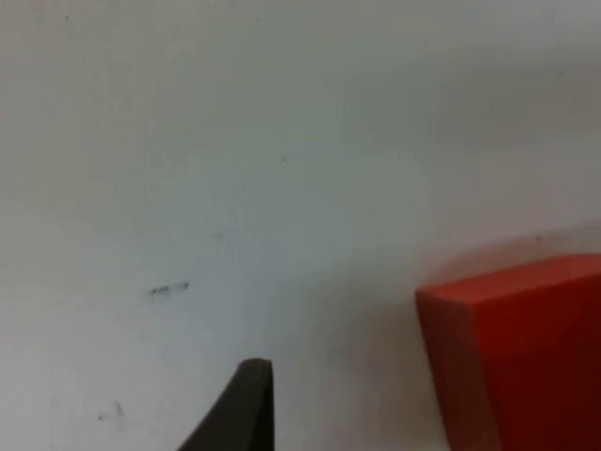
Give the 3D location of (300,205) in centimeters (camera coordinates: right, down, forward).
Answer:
(0.1, -1.1, 17.3)

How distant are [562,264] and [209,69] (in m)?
0.115

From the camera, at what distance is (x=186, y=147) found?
171 mm

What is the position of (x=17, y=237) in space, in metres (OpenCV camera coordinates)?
(-0.081, -0.001, 0.166)

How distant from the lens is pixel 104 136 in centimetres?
17.0

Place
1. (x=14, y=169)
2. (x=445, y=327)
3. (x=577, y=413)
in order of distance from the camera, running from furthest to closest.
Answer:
(x=14, y=169), (x=445, y=327), (x=577, y=413)

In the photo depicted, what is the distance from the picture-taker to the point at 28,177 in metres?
0.167

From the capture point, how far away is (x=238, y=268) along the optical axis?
171 mm

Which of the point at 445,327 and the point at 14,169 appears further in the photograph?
the point at 14,169

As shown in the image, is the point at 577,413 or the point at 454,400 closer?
the point at 577,413

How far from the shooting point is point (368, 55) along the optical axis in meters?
0.177

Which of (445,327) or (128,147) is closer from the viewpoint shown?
(445,327)

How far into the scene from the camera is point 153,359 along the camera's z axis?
6.60 inches

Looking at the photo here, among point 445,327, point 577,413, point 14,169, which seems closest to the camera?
point 577,413

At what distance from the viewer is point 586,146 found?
182 millimetres

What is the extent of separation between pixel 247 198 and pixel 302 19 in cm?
5.7

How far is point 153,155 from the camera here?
170 millimetres

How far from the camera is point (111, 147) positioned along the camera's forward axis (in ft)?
0.556

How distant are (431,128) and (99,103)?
10.0 cm

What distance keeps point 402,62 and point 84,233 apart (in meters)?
0.109

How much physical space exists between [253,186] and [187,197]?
2.0 centimetres

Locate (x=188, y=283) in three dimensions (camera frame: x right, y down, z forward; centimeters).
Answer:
(-3.3, 1.2, 17.0)

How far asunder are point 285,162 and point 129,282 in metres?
0.058
